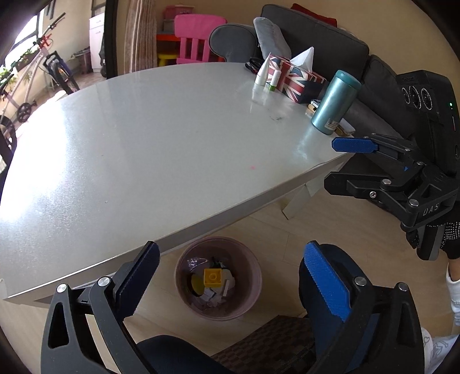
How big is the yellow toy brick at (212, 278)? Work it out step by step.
Actual size ~ 5.8 cm
Endpoints: (203, 278), (222, 278)
Size in pixels = 222 - 203 = 19 px
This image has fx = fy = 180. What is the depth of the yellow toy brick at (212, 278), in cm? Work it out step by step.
Depth = focal length * actual size / size in pixels = 180 * 5.8 / 19 = 54.9 cm
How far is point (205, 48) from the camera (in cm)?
87.1
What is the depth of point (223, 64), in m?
0.524
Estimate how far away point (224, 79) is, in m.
0.430
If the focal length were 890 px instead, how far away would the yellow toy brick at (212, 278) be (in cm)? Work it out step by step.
Depth = focal length * actual size / size in pixels = 890 * 5.8 / 19 = 271.7 cm
